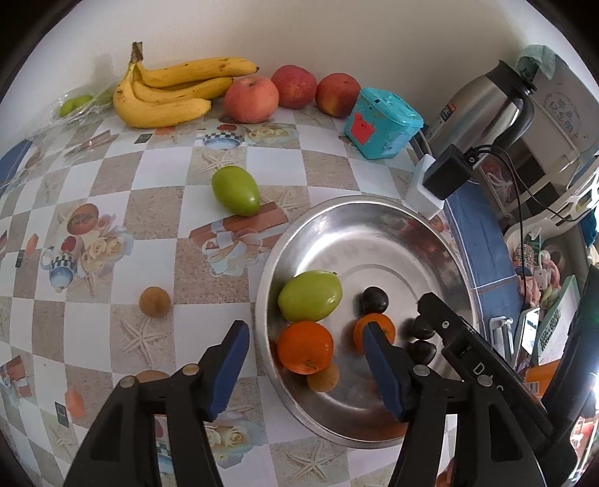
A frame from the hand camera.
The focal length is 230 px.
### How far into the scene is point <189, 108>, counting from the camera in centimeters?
approx. 22.2 cm

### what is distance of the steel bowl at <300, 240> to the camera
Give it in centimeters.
approx. 19.2 cm

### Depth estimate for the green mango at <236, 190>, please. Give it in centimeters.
approx. 18.9 cm

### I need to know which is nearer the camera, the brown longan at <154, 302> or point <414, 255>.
the brown longan at <154, 302>

